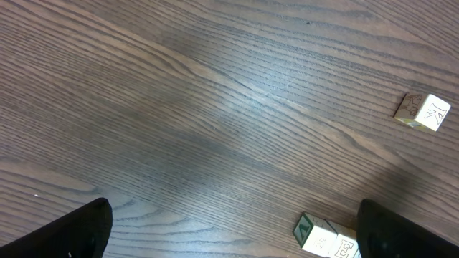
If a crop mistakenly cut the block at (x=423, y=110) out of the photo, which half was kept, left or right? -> Left.
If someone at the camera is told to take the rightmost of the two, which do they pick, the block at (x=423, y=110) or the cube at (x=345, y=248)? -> The block.
